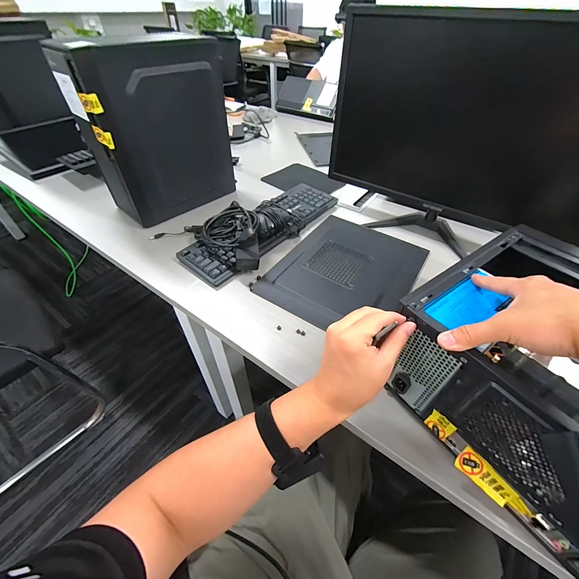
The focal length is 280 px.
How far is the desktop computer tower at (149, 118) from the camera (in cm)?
68.1
